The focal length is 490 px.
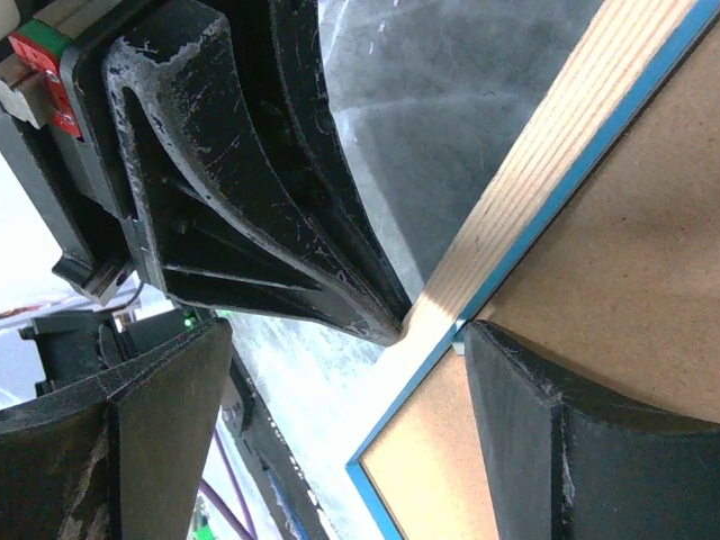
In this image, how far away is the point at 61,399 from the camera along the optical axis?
8.5 cm

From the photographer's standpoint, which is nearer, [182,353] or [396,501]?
[182,353]

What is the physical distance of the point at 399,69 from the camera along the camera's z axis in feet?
0.54

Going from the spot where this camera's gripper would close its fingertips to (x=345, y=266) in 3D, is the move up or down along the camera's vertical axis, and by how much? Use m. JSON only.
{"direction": "up", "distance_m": 0.019}

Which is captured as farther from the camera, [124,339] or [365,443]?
[124,339]

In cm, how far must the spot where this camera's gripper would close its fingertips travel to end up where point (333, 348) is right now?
11.5

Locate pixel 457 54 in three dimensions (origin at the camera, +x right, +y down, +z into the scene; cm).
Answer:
(2.9, -6.4, 14.4)

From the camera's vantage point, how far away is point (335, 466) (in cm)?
30.3

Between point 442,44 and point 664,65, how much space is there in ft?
0.24

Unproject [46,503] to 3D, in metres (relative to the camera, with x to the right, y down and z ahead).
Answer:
(-0.042, 0.031, 0.065)

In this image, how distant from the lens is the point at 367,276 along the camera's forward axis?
6.05 inches

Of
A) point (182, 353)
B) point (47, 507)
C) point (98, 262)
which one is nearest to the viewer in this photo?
point (47, 507)

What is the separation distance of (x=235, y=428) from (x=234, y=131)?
400 millimetres

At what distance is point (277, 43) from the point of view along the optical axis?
0.10 m

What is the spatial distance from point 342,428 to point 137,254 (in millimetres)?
148

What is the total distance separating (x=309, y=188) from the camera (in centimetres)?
13.5

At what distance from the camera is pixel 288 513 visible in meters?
0.40

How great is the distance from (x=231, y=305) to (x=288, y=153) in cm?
6.1

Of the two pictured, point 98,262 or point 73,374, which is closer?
point 98,262

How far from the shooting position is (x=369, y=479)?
24.4cm

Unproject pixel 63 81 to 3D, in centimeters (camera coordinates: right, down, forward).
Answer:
(-4.6, -3.0, 7.6)

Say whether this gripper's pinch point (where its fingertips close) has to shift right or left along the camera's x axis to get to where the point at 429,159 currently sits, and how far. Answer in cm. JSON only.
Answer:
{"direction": "right", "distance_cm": 2.7}

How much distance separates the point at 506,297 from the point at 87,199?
114 mm

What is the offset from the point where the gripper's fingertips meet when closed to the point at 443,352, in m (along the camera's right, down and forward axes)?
(0.032, 0.010, 0.017)

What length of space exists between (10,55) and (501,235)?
0.11 metres

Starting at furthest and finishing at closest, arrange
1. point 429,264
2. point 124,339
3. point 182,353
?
point 124,339 → point 429,264 → point 182,353

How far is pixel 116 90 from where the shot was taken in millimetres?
79
